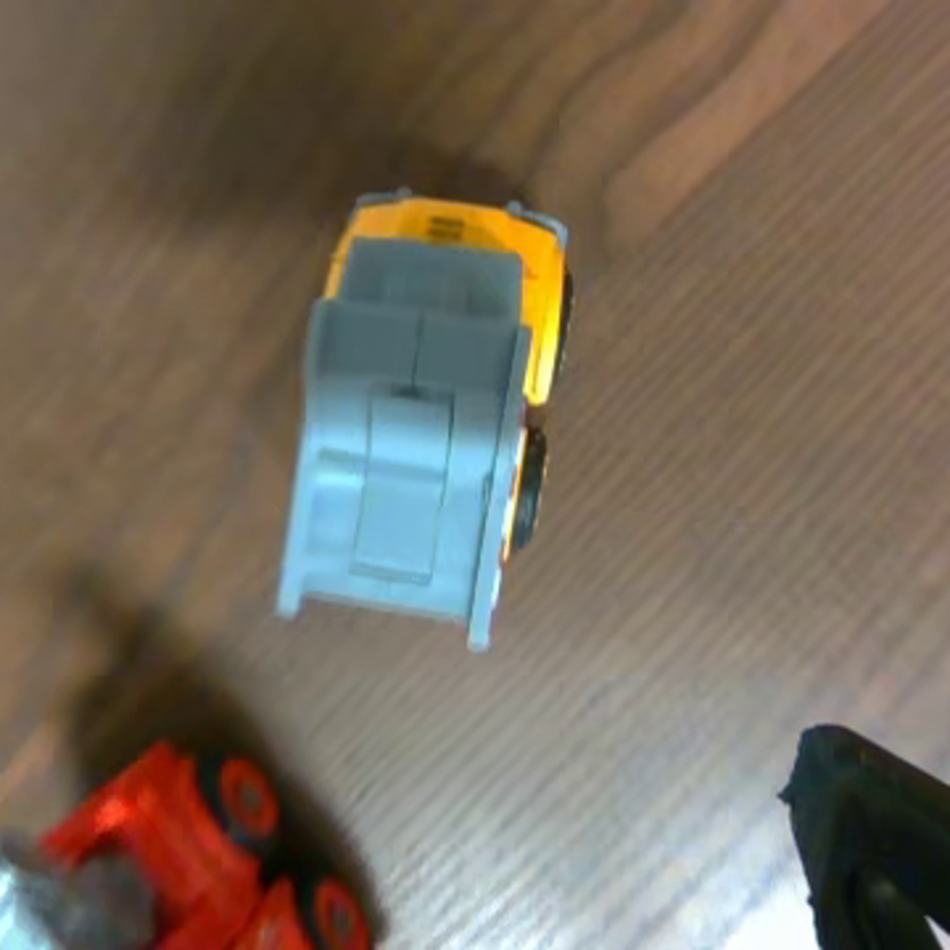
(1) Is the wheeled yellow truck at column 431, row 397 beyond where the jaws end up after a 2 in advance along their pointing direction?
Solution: Yep.
